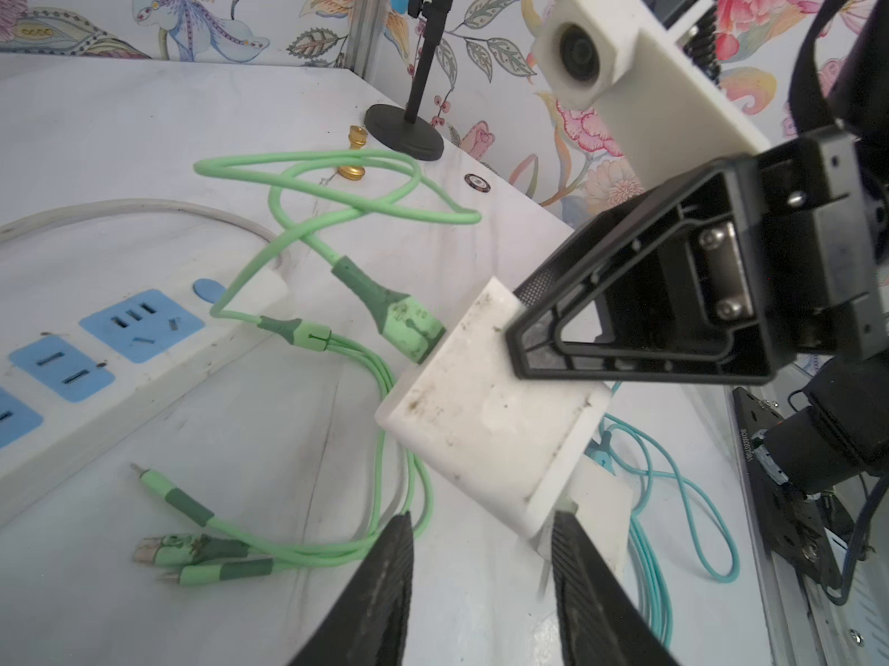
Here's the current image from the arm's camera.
**How much higher or lower than the tool line is the white charger adapter, as seen by the wrist camera?**
0.025 m up in the wrist view.

**How far forward must the end effector still travel before its fingertips draw level with the white charger adapter?**
0.020 m along the approach axis.

**How far must the arm move sideways so the gripper is aligned with the white charger adapter?**
Roughly 0.002 m left.

